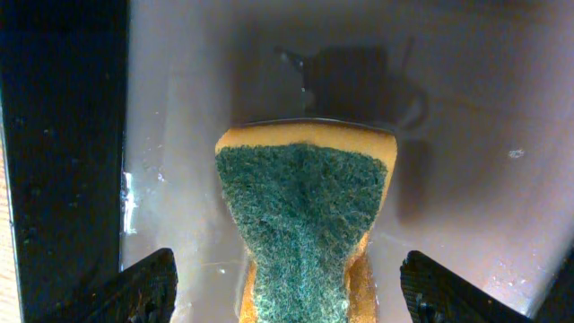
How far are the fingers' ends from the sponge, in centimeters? approximately 3.6 centimetres
